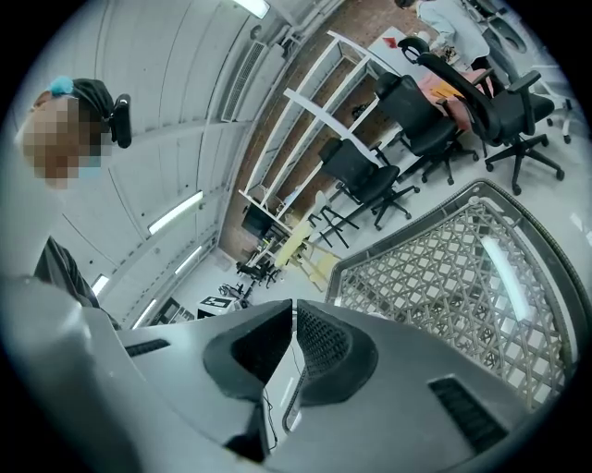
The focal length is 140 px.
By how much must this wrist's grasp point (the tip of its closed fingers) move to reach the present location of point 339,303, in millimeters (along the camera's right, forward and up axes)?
(161, 341, -191)

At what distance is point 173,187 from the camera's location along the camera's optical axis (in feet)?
6.588

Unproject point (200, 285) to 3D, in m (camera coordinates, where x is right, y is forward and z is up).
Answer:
(-3.470, 4.360, -1.868)

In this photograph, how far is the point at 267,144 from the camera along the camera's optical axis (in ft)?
6.302

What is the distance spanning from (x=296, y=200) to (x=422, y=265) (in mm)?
2920

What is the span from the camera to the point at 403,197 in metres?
1.409

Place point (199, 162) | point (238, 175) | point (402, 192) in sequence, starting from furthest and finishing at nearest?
1. point (238, 175)
2. point (199, 162)
3. point (402, 192)

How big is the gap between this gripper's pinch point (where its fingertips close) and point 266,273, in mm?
4284

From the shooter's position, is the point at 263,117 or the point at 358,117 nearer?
the point at 358,117

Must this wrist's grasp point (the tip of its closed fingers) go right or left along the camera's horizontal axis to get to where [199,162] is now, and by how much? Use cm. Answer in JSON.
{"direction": "left", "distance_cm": 181.3}

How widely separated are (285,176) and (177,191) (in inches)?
85.25

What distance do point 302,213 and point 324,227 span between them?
129.6cm

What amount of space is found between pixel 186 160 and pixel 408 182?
3.396m

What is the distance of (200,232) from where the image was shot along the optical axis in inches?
166.26

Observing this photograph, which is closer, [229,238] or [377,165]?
[377,165]

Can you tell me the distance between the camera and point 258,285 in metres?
4.875

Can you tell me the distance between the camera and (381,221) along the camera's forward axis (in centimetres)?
155.4

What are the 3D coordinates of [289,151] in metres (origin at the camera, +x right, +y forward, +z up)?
(-0.130, 2.474, 1.576)

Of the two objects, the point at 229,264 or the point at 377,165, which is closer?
the point at 377,165

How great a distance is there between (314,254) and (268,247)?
1.551 meters

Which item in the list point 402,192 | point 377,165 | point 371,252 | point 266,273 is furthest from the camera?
point 266,273

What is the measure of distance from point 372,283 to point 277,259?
1.271 m

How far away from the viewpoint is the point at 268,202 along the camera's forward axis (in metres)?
3.141

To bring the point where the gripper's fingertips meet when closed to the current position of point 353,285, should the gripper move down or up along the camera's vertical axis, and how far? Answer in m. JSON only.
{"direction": "down", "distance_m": 0.126}

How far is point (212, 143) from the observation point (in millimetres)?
2133

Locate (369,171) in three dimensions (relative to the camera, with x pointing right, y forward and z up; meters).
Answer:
(0.909, 1.533, 0.771)

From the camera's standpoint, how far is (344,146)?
150.9 cm
